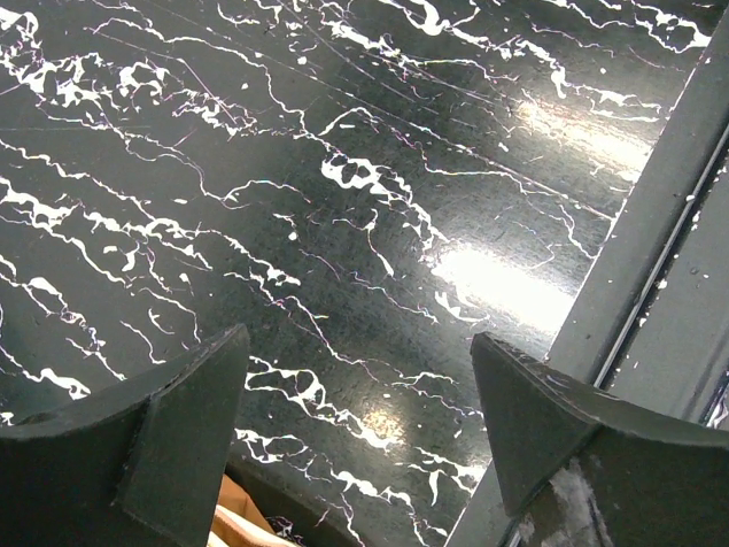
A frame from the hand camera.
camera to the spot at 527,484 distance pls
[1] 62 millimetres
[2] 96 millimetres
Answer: 2
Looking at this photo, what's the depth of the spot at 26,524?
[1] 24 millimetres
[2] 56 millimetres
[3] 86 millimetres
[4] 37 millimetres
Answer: 2
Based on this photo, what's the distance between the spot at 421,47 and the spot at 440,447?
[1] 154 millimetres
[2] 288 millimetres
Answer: 2
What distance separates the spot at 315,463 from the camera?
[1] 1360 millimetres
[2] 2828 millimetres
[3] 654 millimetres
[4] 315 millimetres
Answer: 4
